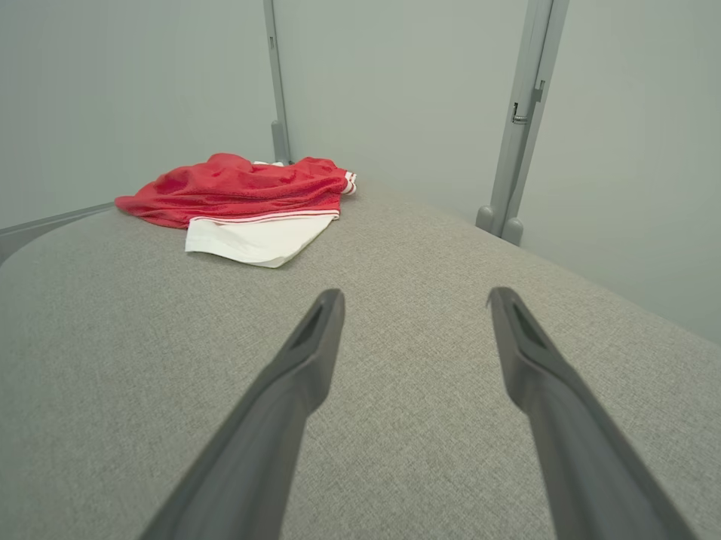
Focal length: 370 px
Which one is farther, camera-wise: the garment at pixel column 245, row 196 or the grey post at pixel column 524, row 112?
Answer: the grey post
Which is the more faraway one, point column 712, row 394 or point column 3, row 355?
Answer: point column 3, row 355
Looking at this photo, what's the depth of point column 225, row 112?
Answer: roughly 117.7 cm
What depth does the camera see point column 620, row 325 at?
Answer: roughly 28.9 cm
